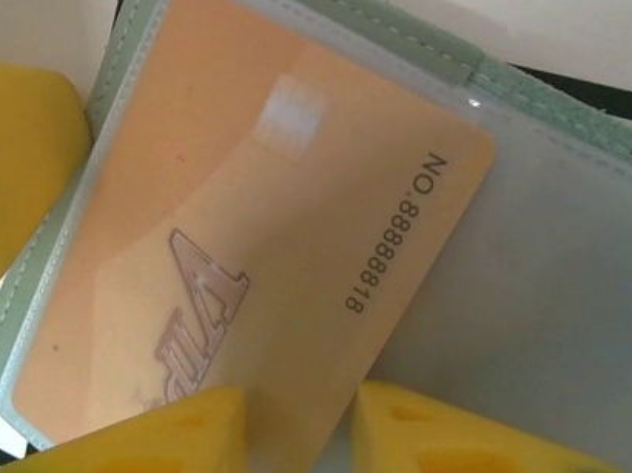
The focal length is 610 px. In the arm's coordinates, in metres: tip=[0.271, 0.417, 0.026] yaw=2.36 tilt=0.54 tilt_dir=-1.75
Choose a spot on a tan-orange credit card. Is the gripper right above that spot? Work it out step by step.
Tan-orange credit card: pixel (256, 231)
Going straight down, the gripper lands at: (298, 414)
Gap right in the picture ~ -0.005 m
Gap up in the picture ~ 0.028 m
Picture right, in the arm's axes = (cos(yaw), sin(yaw)) = (cos(2.36), sin(2.36)) = (-0.710, 0.704)
Picture up, in the arm's axes = (-sin(yaw), cos(yaw)) = (-0.704, -0.710)
Move = gap right * picture right + gap up * picture up = -0.005 * (-0.710, 0.704) + 0.028 * (-0.704, -0.710) = (-0.016, -0.023) m
Target = tip + move = (0.271, 0.417) + (-0.016, -0.023) = (0.255, 0.394) m
Distance to move = sqrt((-0.016)**2 + (-0.023)**2) = 0.028 m
Lined up (within 0.02 m)? 0.028 >= 0.02, so no
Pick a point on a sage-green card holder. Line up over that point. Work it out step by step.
Sage-green card holder: pixel (117, 68)
Going straight down, the gripper lands at: (298, 414)
Gap right in the picture ~ -0.034 m
Gap up in the picture ~ 0.055 m
Picture right, in the arm's axes = (cos(yaw), sin(yaw)) = (cos(2.36), sin(2.36)) = (-0.710, 0.704)
Picture up, in the arm's axes = (-sin(yaw), cos(yaw)) = (-0.704, -0.710)
Move = gap right * picture right + gap up * picture up = -0.034 * (-0.710, 0.704) + 0.055 * (-0.704, -0.710) = (-0.015, -0.063) m
Target = tip + move = (0.271, 0.417) + (-0.015, -0.063) = (0.256, 0.354) m
Distance to move = sqrt((-0.015)**2 + (-0.063)**2) = 0.065 m
Lined up already (within 0.02 m)? 0.065 >= 0.02, so no
